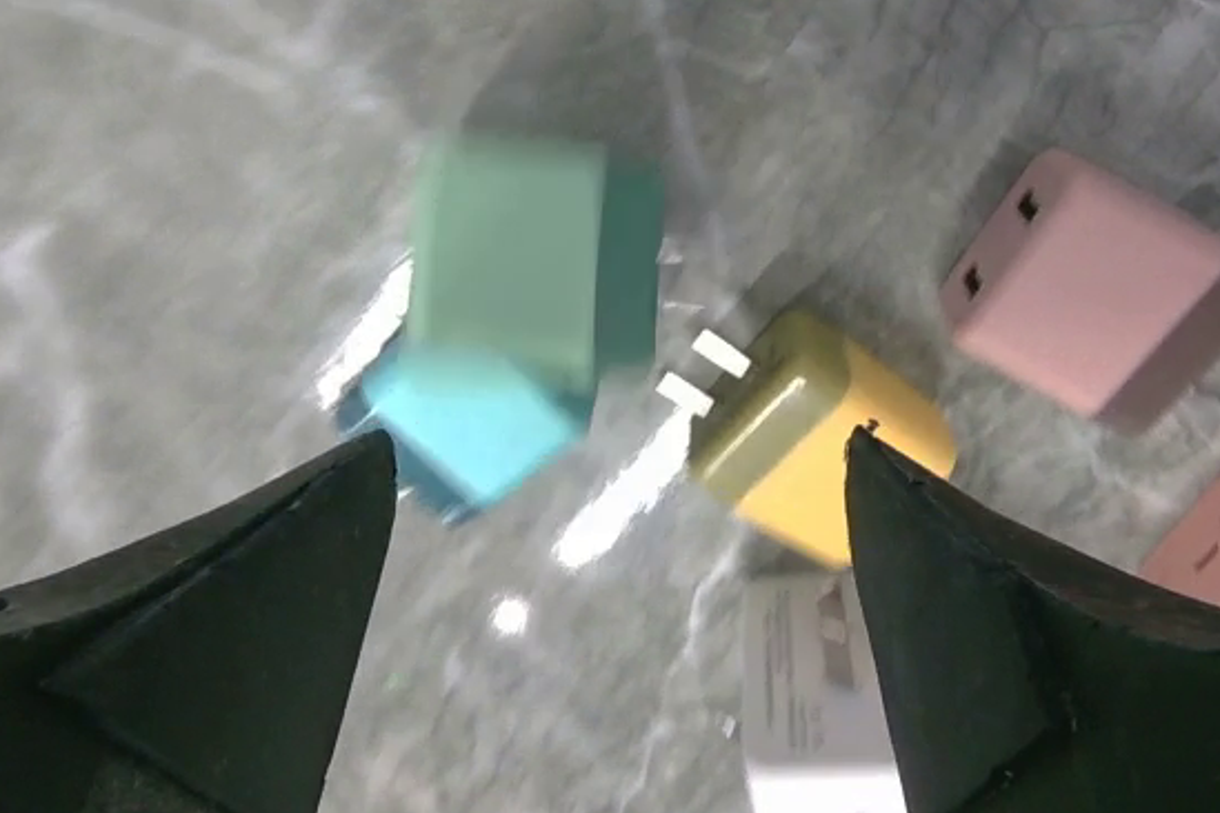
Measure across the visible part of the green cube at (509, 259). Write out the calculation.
Actual span ≈ 4.5 cm
Edges: (413, 252), (657, 272)
Apparent span = sqrt((657 - 413)^2 + (272 - 252)^2) = 245 px
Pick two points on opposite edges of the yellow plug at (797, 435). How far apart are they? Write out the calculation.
Actual span ≈ 4.4 cm
Edges: (737, 511), (865, 352)
Apparent span = sqrt((865 - 737)^2 + (511 - 352)^2) = 204 px
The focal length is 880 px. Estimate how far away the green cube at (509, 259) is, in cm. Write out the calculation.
Depth = focal length * actual span / apparent span = 880 * 4.5 / 245 = 16.2 cm
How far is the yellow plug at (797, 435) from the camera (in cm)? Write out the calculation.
Depth = focal length * actual span / apparent span = 880 * 4.4 / 204 = 19.0 cm
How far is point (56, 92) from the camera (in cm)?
18.9
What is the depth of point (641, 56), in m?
0.173
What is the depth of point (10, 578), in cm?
26.6
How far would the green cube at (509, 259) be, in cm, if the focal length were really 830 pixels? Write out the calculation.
Depth = focal length * actual span / apparent span = 830 * 4.5 / 245 = 15.2 cm
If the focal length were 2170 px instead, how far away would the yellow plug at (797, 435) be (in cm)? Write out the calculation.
Depth = focal length * actual span / apparent span = 2170 * 4.4 / 204 = 46.8 cm
